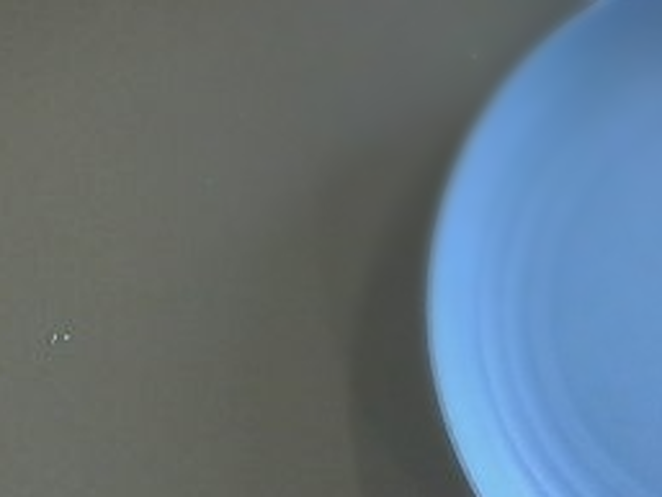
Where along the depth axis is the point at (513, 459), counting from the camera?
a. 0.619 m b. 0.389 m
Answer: b. 0.389 m
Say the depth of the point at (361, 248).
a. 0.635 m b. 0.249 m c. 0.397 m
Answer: c. 0.397 m
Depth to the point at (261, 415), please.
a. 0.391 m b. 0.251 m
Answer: a. 0.391 m
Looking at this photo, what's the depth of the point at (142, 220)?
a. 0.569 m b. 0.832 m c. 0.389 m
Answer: c. 0.389 m
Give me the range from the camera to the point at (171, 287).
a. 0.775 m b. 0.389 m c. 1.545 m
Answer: b. 0.389 m
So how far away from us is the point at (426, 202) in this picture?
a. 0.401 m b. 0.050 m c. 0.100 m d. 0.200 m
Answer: a. 0.401 m
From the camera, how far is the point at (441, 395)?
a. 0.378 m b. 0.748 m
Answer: a. 0.378 m
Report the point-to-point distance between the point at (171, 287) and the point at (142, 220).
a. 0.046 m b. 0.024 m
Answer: b. 0.024 m
